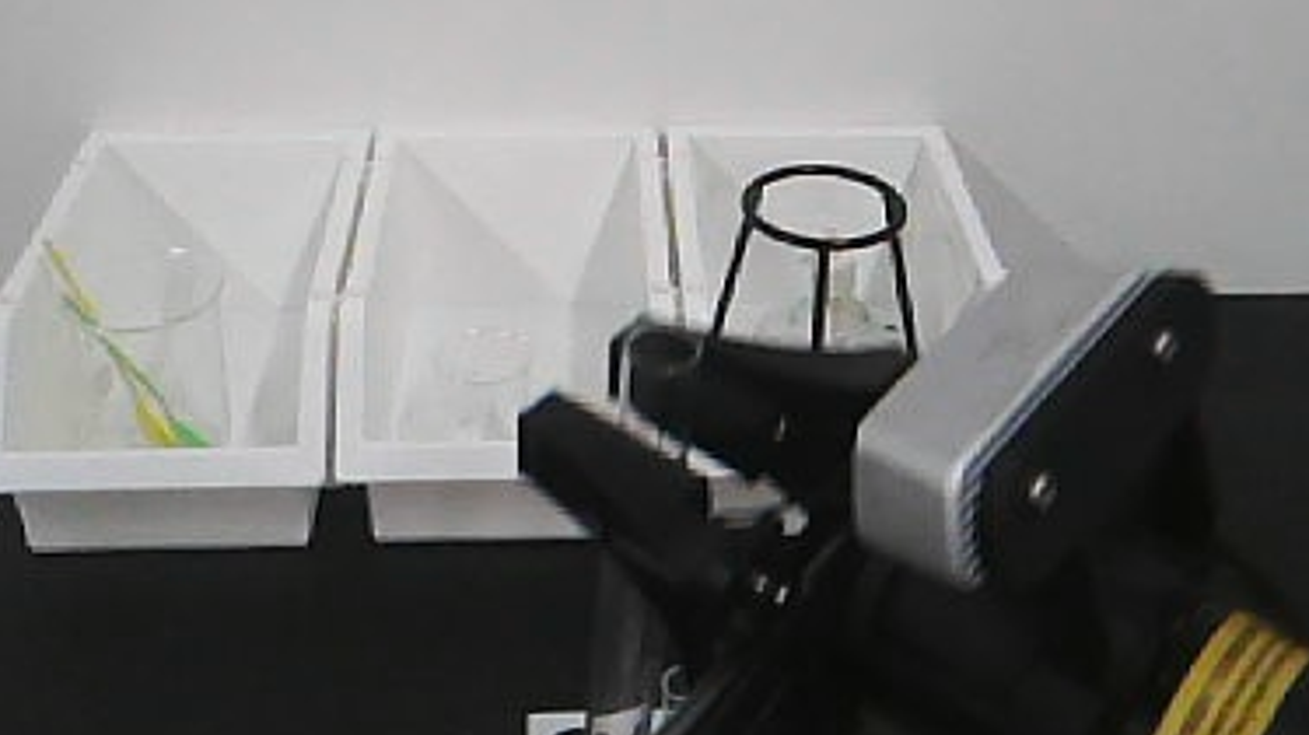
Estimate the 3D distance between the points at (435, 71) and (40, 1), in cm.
21.3
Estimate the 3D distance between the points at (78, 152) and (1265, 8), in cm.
65.5
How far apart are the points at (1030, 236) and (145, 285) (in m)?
0.50
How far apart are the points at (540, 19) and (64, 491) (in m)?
0.34
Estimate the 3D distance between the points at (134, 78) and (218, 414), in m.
0.19
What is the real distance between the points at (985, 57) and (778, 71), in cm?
11.3
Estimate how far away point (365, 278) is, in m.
0.81
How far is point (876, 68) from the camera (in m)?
0.94
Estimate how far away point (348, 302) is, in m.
0.80
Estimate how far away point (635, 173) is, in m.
0.94
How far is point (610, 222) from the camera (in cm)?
96.6
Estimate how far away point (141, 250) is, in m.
0.96
